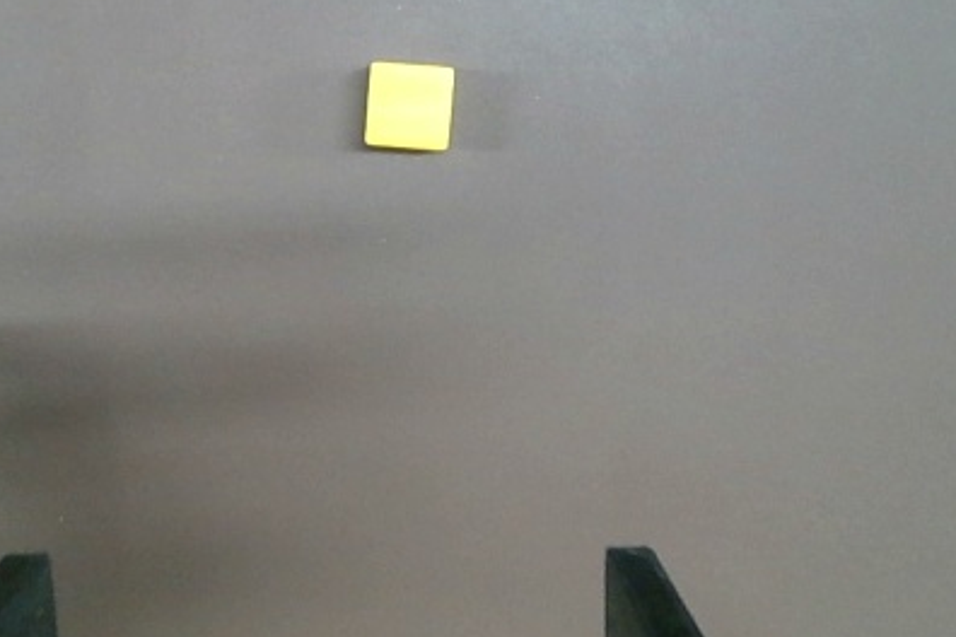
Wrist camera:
For the hand to aim right at the block, up or down according to its camera?
Up

You're trying to reach the block. Move left or right?
Right

How far is it, along the gripper's heading, from the fingertips to the block? Don't use digits.
Forty-one centimetres

